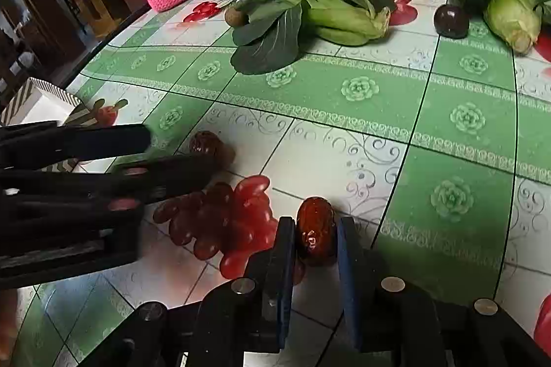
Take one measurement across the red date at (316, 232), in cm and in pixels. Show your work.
Actual size ≈ 2.8 cm
Endpoints: (315, 196), (318, 265)
Apparent size = √((318 − 315)² + (265 − 196)²) = 69 px
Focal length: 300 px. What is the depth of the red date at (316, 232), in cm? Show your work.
Distance from the camera = focal length × actual size ÷ apparent size = 300 × 2.8 ÷ 69 = 12.2 cm
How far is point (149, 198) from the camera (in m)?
0.104
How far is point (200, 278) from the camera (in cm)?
13.0
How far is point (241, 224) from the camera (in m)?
0.143
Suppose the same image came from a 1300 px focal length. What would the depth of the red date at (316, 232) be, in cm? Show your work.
Distance from the camera = focal length × actual size ÷ apparent size = 1300 × 2.8 ÷ 69 = 52.8 cm
